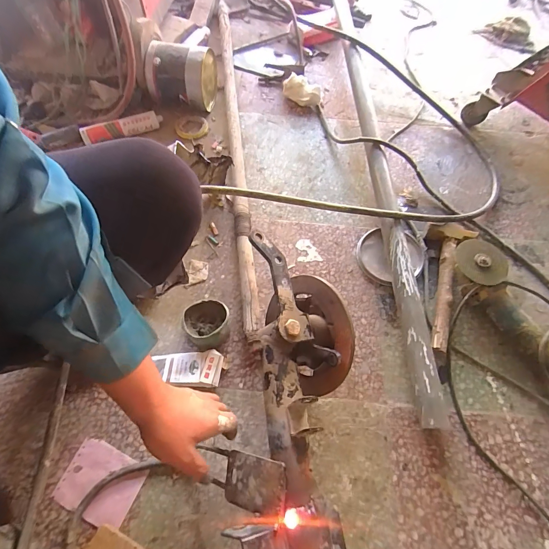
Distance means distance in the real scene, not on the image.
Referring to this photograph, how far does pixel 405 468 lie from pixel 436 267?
422mm

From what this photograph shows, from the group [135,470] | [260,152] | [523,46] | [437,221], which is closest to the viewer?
[135,470]

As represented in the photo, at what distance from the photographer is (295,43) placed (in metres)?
1.222

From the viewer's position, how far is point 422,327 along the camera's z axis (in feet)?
2.007

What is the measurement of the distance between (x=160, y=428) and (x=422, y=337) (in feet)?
1.573

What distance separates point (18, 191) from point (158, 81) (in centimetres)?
83.1

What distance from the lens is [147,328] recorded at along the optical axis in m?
0.355

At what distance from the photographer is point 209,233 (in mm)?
770

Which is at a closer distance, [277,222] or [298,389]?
[298,389]

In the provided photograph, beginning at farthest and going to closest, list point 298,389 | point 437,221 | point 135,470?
1. point 437,221
2. point 135,470
3. point 298,389

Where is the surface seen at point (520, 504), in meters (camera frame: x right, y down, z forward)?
(0.404, 0.378, 0.529)

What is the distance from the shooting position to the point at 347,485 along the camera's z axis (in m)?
0.534

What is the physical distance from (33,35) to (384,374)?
50.58 inches

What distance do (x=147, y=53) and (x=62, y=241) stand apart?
33.57 inches

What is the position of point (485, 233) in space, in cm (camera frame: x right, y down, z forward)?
(50.9, -10.0, 77.5)

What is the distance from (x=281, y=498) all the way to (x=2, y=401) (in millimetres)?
541

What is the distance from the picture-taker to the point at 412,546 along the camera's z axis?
500mm

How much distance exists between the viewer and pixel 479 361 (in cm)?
64.2

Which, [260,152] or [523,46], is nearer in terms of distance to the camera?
[260,152]

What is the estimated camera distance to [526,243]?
0.782m

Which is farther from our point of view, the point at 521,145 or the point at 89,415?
the point at 521,145

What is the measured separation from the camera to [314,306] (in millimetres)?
587

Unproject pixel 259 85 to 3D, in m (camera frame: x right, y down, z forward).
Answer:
(-0.051, -0.635, 1.079)
